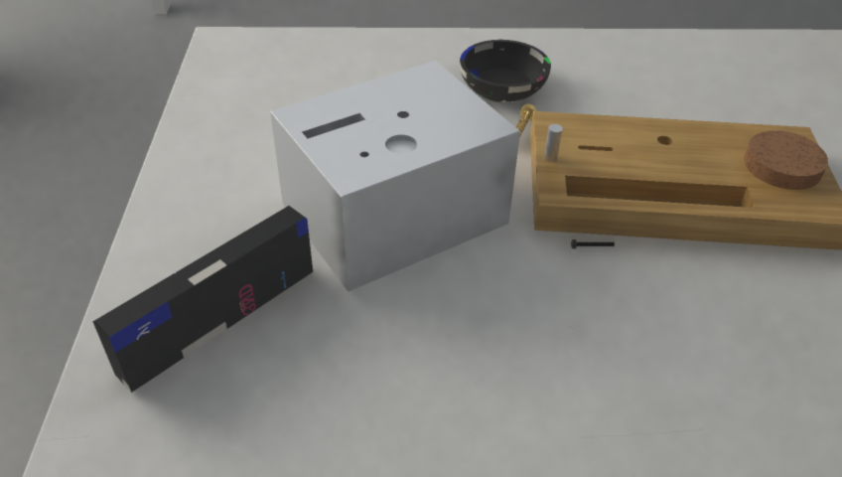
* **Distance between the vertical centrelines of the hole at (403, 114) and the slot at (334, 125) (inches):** 1.6 inches
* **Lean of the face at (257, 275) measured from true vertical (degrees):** 0 degrees
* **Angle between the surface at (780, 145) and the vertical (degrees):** 90 degrees
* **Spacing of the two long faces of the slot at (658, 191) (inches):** 0.8 inches
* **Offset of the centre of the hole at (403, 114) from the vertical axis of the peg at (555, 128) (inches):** 3.9 inches
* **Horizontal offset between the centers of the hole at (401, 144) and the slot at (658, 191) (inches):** 6.3 inches
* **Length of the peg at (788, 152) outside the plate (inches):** 0.4 inches
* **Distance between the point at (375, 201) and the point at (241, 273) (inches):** 3.1 inches
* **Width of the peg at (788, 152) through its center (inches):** 1.9 inches
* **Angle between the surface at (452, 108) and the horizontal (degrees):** 0 degrees
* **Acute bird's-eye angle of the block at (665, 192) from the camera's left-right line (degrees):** 4 degrees
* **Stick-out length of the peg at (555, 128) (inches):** 0.9 inches
